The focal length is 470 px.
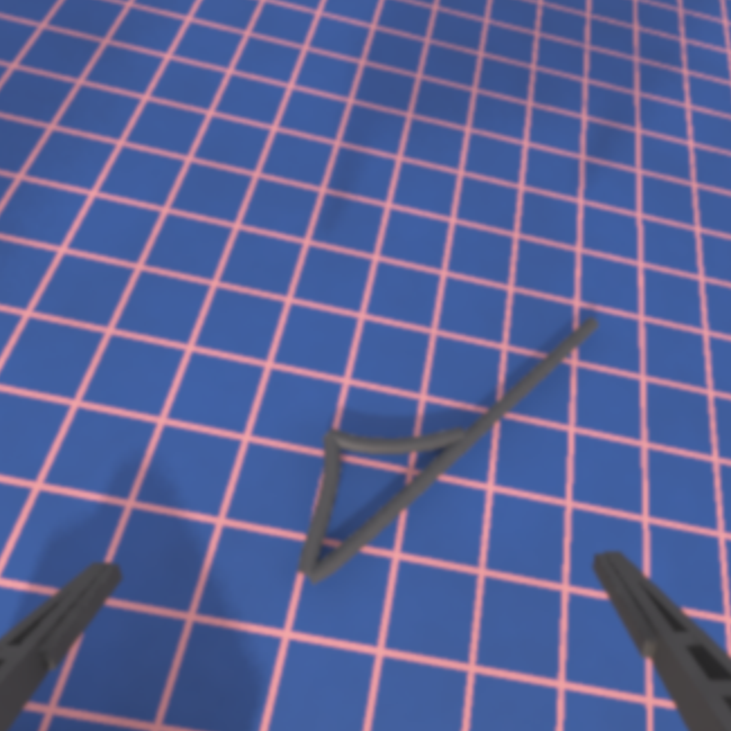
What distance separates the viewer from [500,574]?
17.5cm

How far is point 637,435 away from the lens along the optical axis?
0.21 metres

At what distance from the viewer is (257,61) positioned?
11.89 inches

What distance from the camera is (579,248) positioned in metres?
0.26

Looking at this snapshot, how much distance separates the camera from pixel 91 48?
0.30 meters

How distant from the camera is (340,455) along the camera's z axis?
19.0cm

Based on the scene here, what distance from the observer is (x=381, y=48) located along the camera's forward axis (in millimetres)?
317

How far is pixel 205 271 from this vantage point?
0.764 feet

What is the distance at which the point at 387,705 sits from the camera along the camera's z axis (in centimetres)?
15.2
